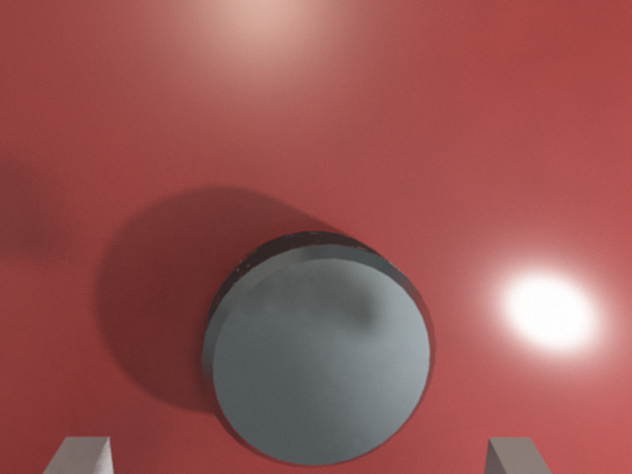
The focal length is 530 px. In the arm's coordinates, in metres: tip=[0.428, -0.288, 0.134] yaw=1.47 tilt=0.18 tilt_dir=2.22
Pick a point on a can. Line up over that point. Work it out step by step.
Can: pixel (316, 350)
Where the gripper would land: (280, 372)
Gap right in the picture ≈ 0.012 m
Gap up in the picture ≈ 0.008 m
Picture right, in the arm's axes = (cos(yaw), sin(yaw)) = (cos(1.47), sin(1.47)) = (0.101, 0.995)
Picture up, in the arm's axes = (-sin(yaw), cos(yaw)) = (-0.995, 0.101)
Move = gap right × picture right + gap up × picture up = 0.012 × (0.101, 0.995) + 0.008 × (-0.995, 0.101) = (-0.007, 0.013) m
Target = tip + move = (0.428, -0.288) + (-0.007, 0.013) = (0.421, -0.275) m
Length of the move = √((-0.007)² + 0.013²) = 0.015 m
Lined up to begin with (within 0.02 m)? 0.015 < 0.02, so yes
